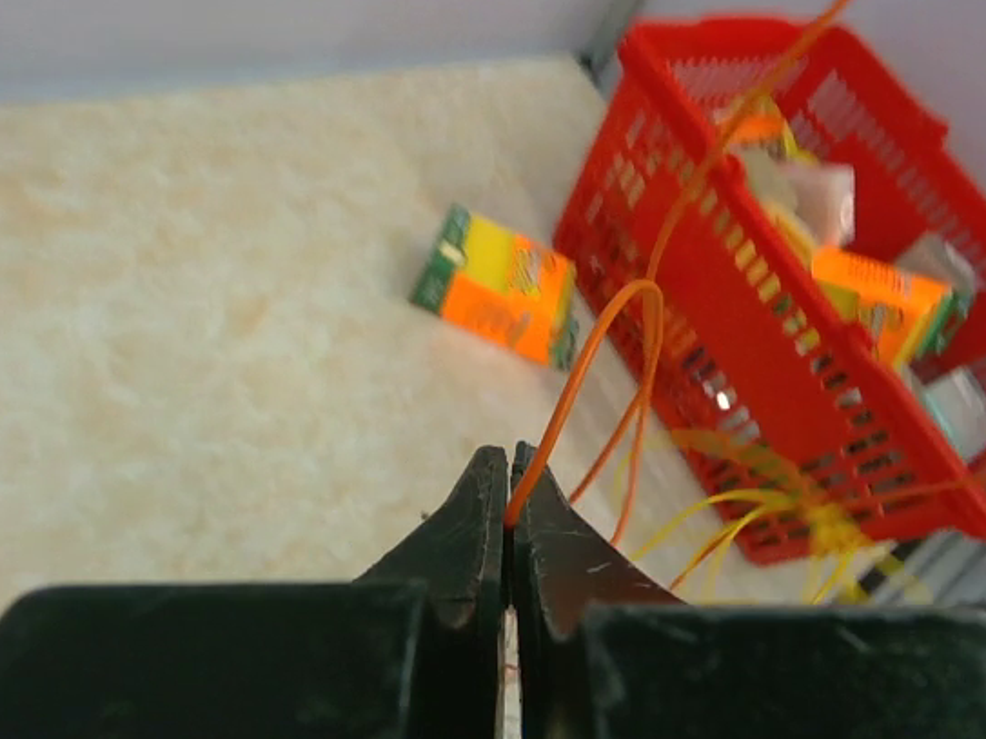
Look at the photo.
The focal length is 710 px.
Looking at the gripper camera image, is the orange box seen at (x=491, y=280) narrower than 4 centimeters?
=> No
Toward the orange box seen at (x=491, y=280): must the red basket seen at (x=761, y=364) shift left or right in the frame?
=> Left
